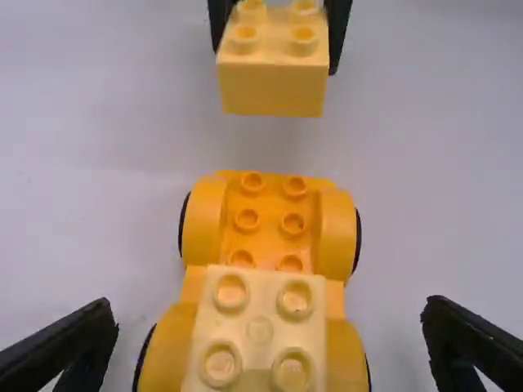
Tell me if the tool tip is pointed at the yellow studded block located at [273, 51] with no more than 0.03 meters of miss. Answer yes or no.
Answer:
no
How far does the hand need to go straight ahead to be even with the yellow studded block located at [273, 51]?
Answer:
The yellow studded block located at [273, 51] is 0.030 meters ahead.
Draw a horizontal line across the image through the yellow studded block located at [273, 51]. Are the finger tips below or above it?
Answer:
In the image, the finger tips are below the yellow studded block located at [273, 51].
